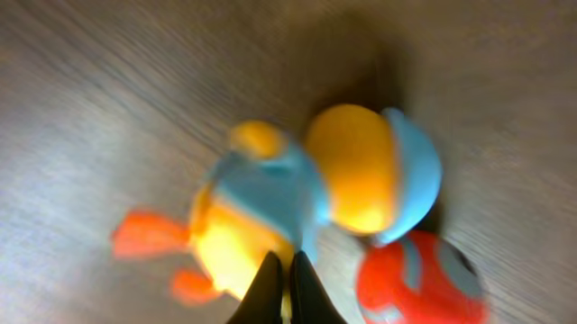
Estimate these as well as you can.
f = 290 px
real distance the spot at pixel (394, 70) to the spot at pixel (73, 212) = 215mm
camera range to the spot at pixel (394, 70) = 132mm
range to the spot at pixel (158, 249) = 198mm
real distance the spot at pixel (175, 33) to the spot at pixel (62, 193) = 132mm
the spot at pixel (73, 212) camera range = 193mm
